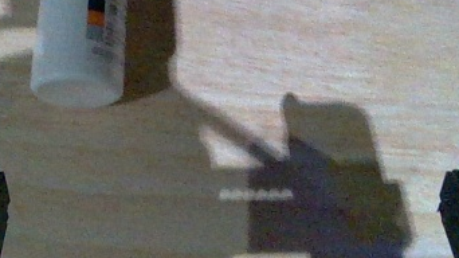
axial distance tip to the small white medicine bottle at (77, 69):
60 millimeters
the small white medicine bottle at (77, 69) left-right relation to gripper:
Left
